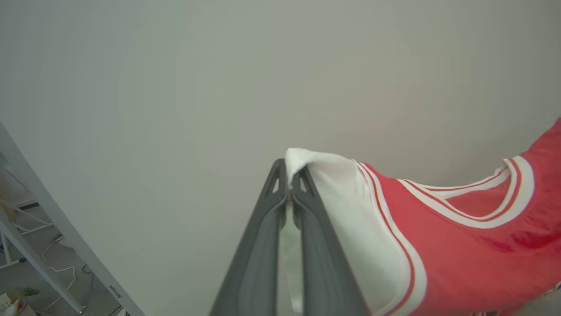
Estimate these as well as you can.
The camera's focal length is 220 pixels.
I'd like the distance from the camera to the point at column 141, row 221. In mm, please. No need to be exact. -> It's about 367 millimetres away.
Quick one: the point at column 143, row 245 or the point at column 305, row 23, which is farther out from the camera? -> The point at column 143, row 245 is the farther one.
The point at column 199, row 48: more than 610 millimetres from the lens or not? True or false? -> False
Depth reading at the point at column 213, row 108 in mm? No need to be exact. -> Somewhere near 326 millimetres.
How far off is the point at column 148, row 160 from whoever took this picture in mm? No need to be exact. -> Its depth is about 337 millimetres.
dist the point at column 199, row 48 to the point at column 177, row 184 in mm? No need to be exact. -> Roughly 214 millimetres in a straight line.
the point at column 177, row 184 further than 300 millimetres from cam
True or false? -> True
